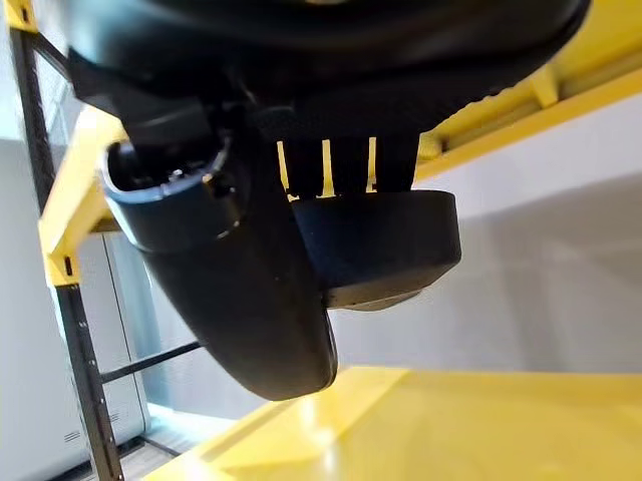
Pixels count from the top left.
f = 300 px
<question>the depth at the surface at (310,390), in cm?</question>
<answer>8.1 cm</answer>
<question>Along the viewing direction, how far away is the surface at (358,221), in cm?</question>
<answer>8.9 cm</answer>
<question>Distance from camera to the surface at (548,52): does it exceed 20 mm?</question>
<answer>Yes</answer>
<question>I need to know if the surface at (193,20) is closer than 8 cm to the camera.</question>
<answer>Yes</answer>
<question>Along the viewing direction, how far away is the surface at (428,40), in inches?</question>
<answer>1.8 in</answer>
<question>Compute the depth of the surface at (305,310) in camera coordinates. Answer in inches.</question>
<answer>2.7 in</answer>
